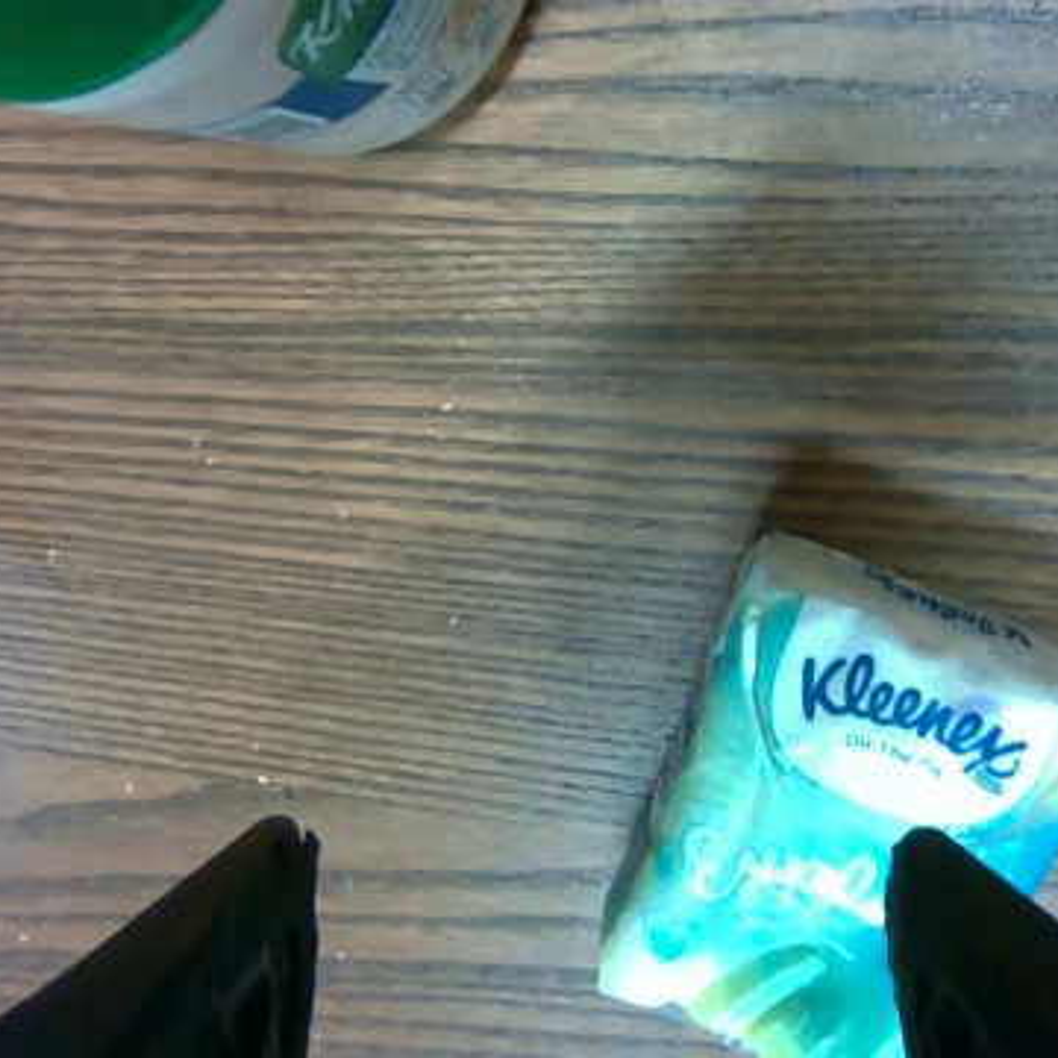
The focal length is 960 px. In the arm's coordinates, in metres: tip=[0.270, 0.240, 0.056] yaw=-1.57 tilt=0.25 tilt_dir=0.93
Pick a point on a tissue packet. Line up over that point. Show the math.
Tissue packet: pixel (891, 715)
Where the gripper would land: (683, 701)
Offset right in the image ≈ 0.028 m
Offset up in the image ≈ 0.004 m
Image right, in the arm's axes = (cos(yaw), sin(yaw)) = (cos(-1.57), sin(-1.57)) = (0.001, -1.000)
Image up, in the arm's axes = (-sin(yaw), cos(yaw)) = (1.000, 0.001)
Move = offset right × image right + offset up × image up = 0.028 × (0.001, -1.000) + 0.004 × (1.000, 0.001) = (0.004, -0.028) m
New position = tip + move = (0.270, 0.240) + (0.004, -0.028) = (0.274, 0.212) m
Length of the move = √(0.004² + (-0.028)²) = 0.028 m
Lined up already (within 0.02 m)? 0.028 ≥ 0.02, so no
